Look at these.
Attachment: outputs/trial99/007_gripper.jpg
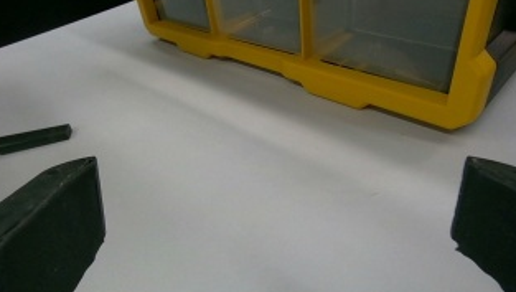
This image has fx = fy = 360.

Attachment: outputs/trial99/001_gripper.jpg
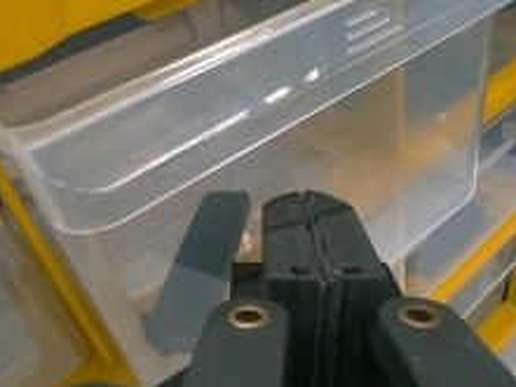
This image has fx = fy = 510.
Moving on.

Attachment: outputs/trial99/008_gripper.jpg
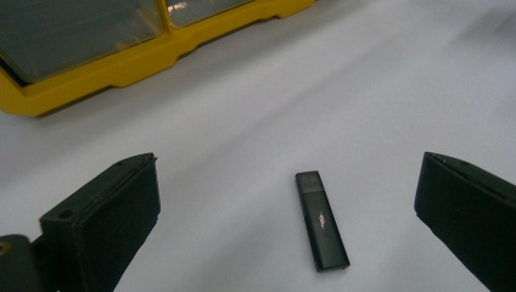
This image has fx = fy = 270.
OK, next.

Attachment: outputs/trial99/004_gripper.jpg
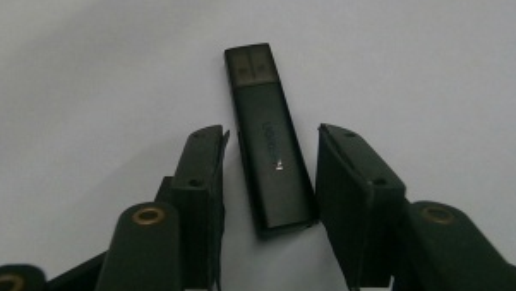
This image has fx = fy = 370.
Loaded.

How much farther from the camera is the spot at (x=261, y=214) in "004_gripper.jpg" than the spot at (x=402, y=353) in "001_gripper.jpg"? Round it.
4 cm.
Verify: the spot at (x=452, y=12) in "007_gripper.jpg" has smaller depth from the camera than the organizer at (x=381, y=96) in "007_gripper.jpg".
Yes.
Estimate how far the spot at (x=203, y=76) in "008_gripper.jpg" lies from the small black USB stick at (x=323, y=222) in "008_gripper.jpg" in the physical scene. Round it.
16 cm.
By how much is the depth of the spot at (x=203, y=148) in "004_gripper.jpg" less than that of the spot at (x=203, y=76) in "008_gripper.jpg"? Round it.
16 cm.
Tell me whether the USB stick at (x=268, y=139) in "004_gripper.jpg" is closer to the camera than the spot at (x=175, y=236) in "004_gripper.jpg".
No.
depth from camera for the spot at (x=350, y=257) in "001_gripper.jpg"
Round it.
9 cm.
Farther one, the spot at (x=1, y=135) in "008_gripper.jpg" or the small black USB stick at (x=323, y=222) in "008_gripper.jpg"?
The spot at (x=1, y=135) in "008_gripper.jpg".
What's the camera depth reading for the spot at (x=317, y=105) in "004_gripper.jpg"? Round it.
13 cm.
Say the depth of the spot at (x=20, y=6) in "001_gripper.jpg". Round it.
8 cm.
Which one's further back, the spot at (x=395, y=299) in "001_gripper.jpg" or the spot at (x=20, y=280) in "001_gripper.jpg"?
The spot at (x=20, y=280) in "001_gripper.jpg".
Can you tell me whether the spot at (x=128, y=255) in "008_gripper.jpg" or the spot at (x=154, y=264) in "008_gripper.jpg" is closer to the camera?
The spot at (x=128, y=255) in "008_gripper.jpg".
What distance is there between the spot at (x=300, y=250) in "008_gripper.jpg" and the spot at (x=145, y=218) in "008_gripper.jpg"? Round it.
10 cm.
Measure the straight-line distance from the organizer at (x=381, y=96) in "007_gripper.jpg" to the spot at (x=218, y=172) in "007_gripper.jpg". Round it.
12 cm.
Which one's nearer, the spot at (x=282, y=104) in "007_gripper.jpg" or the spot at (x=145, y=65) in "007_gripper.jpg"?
The spot at (x=282, y=104) in "007_gripper.jpg".
